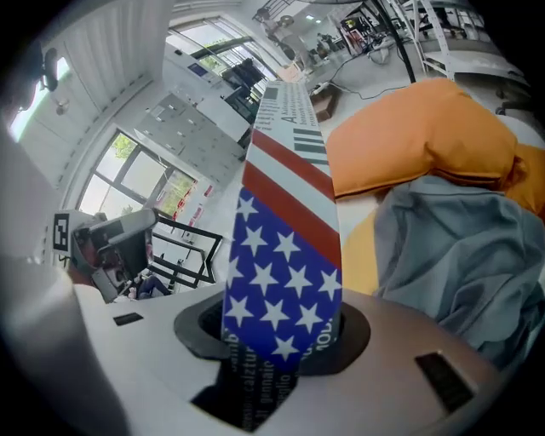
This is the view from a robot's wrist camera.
- From the camera's viewpoint, is point [215, 255] closer in than point [208, 163]? True or false?
- true
- how far is it point [215, 255] to point [208, 163]
Use m. Tell me briefly.
- That's roughly 1.58 metres.
- How far do you reckon point [249, 135] is from point [185, 122] in m? Tell me briefly.
- About 1.19 metres, straight-line.
- Please tell me the depth of point [244, 128] as seen from the camera. Use m. Tell me briefly.
- 2.23 metres from the camera.
- How much is the distance from point [215, 173] to point [244, 128] in m? Tell me briefly.
- ~1.10 metres
- Which of point [185, 122] and point [178, 169] is at the greater distance from the camera? Tell me briefly.
- Point [178, 169] lies farther out.
